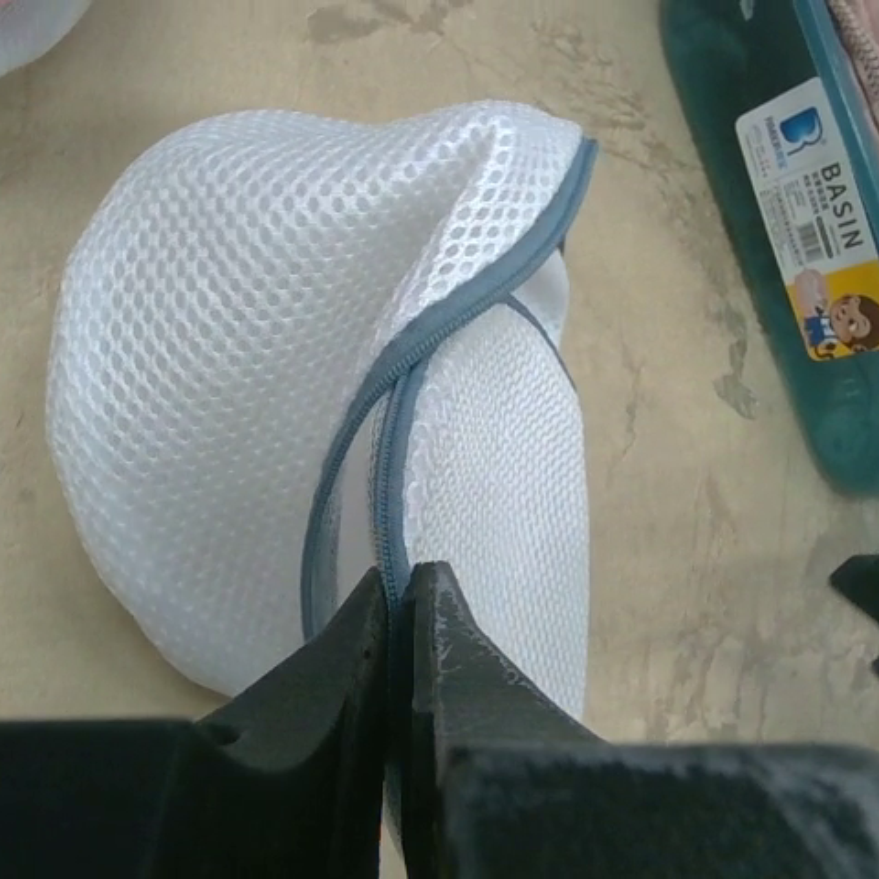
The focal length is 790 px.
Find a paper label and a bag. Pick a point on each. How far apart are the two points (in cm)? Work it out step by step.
Paper label: at (788, 132), depth: about 35.6 cm
Bag: at (314, 412), depth: about 16.2 cm
Offset in the image plane: about 22.7 cm
Depth offset = 35.6 - 16.2 = 19.4 cm
Straight-line distance = sqrt(offset in the image plane^2 + depth offset^2) = sqrt(22.7^2 + 19.4^2) = 29.9 cm
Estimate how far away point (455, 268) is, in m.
0.15
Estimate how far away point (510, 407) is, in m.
0.17
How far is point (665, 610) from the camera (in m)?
0.33
